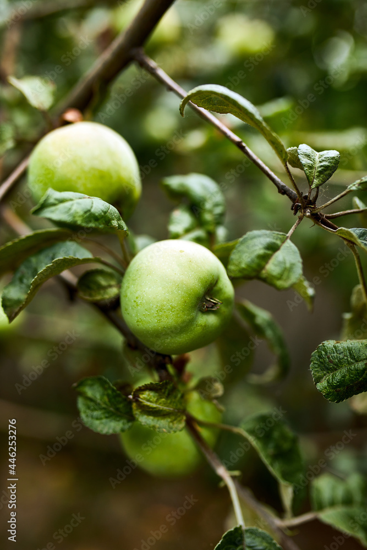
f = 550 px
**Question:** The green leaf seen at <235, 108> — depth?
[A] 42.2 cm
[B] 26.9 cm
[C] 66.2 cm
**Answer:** [B]

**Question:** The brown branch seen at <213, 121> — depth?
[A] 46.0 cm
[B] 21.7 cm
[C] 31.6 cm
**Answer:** [C]

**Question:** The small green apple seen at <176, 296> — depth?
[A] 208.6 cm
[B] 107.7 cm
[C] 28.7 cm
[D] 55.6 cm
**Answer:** [C]

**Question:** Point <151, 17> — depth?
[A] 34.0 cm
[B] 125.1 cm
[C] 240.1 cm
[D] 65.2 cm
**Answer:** [A]

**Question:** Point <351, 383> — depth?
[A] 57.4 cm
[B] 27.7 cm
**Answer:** [B]

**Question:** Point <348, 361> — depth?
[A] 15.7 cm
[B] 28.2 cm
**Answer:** [B]

